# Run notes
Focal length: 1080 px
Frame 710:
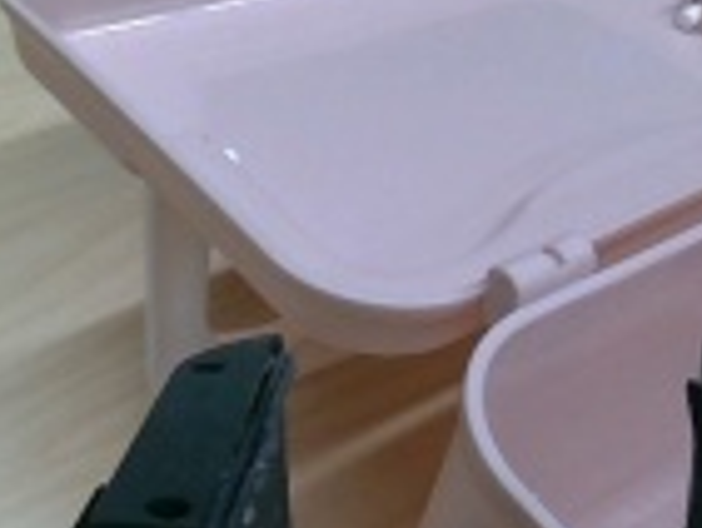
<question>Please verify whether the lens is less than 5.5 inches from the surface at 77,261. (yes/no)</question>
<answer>No</answer>
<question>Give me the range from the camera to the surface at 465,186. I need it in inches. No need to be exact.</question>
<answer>About 10 inches from the camera.</answer>
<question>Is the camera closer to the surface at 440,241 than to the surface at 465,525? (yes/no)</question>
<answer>No</answer>
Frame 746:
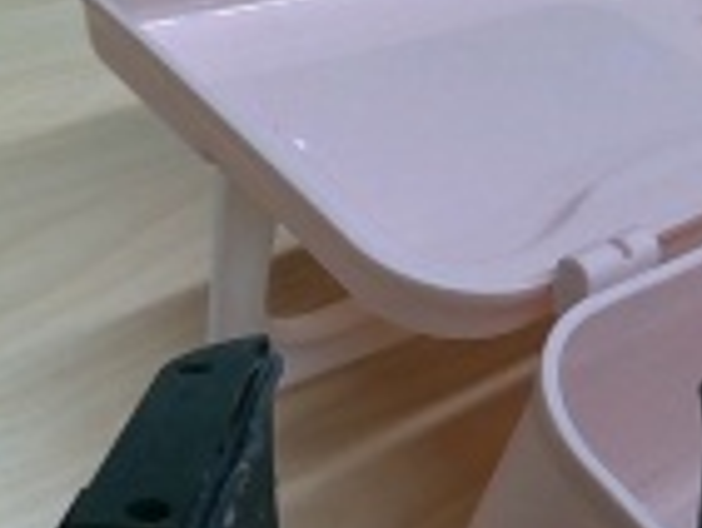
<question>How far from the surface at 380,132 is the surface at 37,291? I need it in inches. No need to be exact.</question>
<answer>roughly 5 inches</answer>
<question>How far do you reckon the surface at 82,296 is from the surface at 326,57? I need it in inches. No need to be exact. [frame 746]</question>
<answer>Approximately 4 inches.</answer>
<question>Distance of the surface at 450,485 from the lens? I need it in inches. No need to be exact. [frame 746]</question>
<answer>12 inches.</answer>
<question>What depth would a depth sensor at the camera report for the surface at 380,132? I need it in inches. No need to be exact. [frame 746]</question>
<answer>About 11 inches.</answer>
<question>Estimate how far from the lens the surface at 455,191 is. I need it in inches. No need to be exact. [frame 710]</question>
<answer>It's roughly 10 inches from the lens.</answer>
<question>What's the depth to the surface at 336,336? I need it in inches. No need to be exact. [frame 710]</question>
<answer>It's roughly 8 inches from the lens.</answer>
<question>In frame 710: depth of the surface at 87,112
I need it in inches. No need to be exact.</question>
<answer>It's 10 inches away.</answer>
